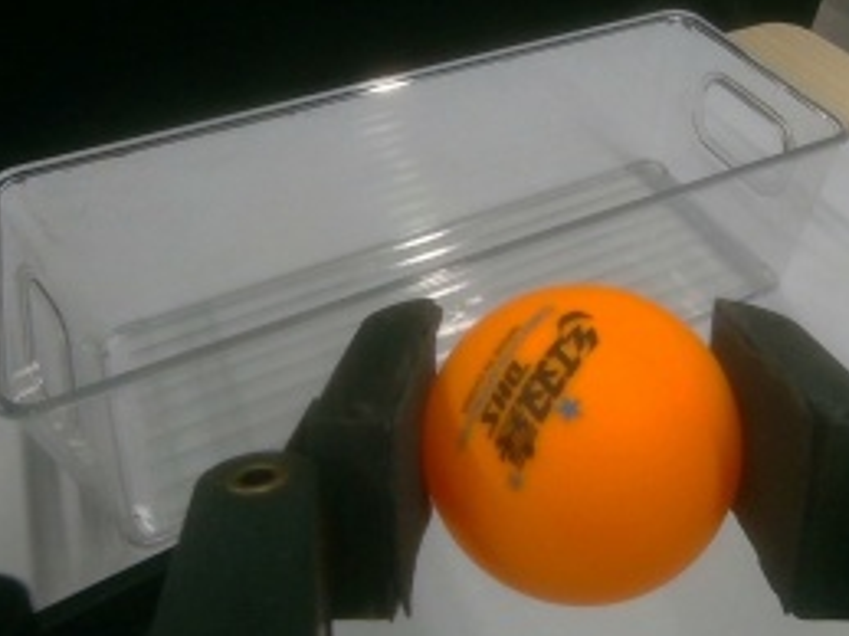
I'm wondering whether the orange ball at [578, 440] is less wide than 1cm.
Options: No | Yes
No
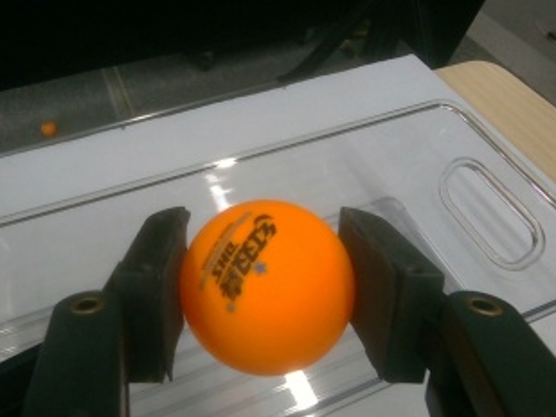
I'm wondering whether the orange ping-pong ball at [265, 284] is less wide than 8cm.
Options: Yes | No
Yes
